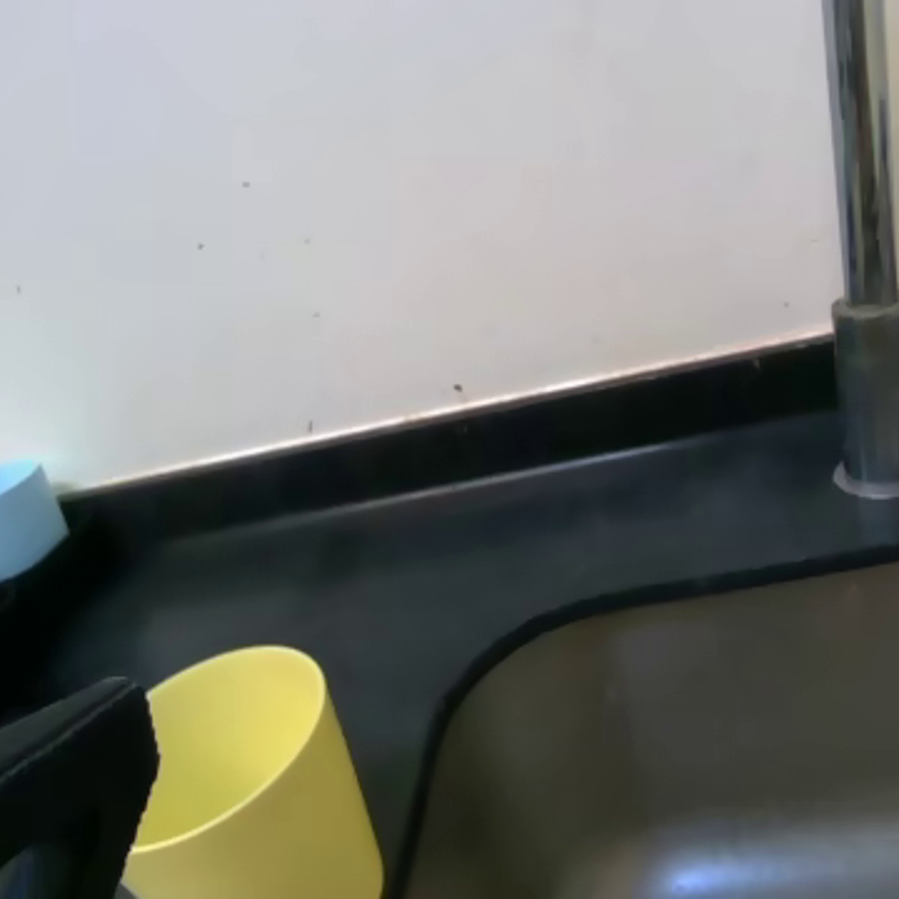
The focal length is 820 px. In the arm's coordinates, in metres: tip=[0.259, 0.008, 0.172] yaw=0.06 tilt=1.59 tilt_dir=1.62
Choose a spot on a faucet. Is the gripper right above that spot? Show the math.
Faucet: at (867, 250)
Spot straight below the gripper: below the image
Error right in the image ≈ 0.129 m
Error up in the image ≈ 0.298 m
Image right, in the arm's axes = (cos(yaw), sin(yaw)) = (cos(0.06), sin(0.06)) = (0.998, 0.060)
Image up, in the arm's axes = (-sin(yaw), cos(yaw)) = (-0.060, 0.998)
Move = error right × image right + error up × image up = 0.129 × (0.998, 0.060) + 0.298 × (-0.060, 0.998) = (0.111, 0.305) m
Target = tip + move = (0.259, 0.008) + (0.111, 0.305) = (0.370, 0.313) m
Distance to move = √(0.111² + 0.305²) = 0.325 m
Lined up (within 0.02 m)? 0.325 ≥ 0.02, so no
